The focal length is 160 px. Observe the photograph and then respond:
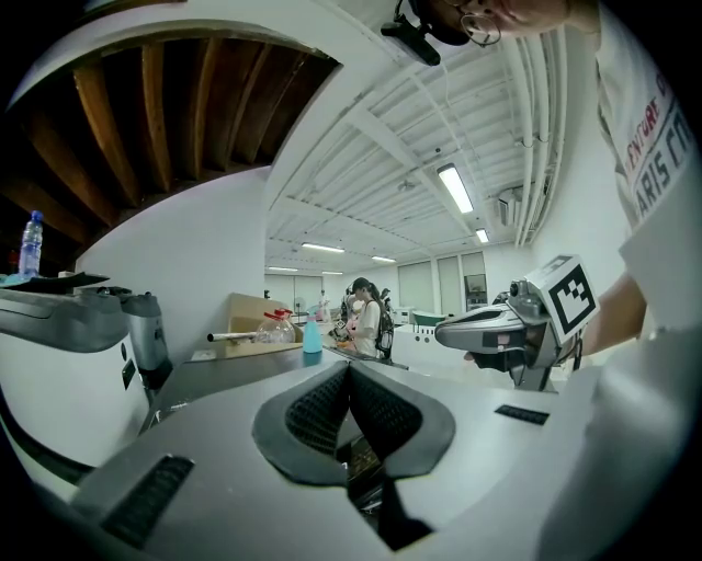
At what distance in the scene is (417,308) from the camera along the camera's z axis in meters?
4.919

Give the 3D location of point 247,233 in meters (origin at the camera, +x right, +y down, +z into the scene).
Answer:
(-1.007, -0.468, 1.483)

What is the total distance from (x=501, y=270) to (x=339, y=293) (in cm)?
518.5

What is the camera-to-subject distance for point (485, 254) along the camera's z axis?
3924mm

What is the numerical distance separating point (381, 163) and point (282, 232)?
9.042 feet

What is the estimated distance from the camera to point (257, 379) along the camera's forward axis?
0.389 metres

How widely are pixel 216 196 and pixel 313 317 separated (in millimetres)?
1511

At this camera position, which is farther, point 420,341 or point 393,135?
point 420,341

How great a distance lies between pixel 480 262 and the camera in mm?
4126

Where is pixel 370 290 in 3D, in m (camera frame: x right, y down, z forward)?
(0.234, 0.111, 1.708)

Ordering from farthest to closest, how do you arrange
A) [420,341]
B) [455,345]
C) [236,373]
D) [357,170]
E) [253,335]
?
[420,341]
[357,170]
[253,335]
[236,373]
[455,345]

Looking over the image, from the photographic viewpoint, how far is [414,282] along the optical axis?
5054 mm

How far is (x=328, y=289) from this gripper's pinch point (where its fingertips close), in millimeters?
6014

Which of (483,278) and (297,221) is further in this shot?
(483,278)

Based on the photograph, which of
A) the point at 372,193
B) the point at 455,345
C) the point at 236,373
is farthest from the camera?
the point at 372,193

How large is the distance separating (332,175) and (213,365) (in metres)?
2.258

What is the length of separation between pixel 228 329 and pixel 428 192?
2.994 metres

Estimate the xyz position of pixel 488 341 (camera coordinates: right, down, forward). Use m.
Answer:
(0.141, 0.061, 0.131)

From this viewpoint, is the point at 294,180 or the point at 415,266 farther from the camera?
the point at 415,266

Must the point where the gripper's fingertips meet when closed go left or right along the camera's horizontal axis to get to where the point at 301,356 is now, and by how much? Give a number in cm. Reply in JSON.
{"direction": "left", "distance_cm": 18.7}

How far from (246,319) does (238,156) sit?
4.984ft

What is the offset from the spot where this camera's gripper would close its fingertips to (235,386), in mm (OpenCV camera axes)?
(-298, 221, 226)

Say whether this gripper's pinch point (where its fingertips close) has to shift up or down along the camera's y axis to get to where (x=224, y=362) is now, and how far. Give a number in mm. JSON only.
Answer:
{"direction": "down", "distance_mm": 240}

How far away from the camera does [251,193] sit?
1472 millimetres

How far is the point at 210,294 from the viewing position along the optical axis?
118.9cm

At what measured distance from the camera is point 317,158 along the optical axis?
63.64 inches

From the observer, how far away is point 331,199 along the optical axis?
253.7cm
